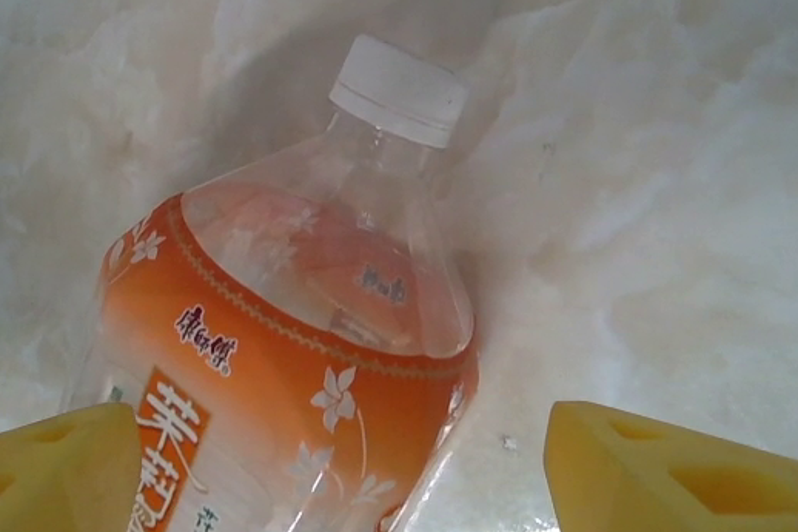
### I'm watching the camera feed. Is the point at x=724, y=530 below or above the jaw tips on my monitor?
below

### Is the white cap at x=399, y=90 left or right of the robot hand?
right

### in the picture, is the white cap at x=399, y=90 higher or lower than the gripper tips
higher

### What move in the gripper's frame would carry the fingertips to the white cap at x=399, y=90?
right by 1.8 cm, up by 2.3 cm, forward by 11.3 cm

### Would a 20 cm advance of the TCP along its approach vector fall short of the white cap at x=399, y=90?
nope

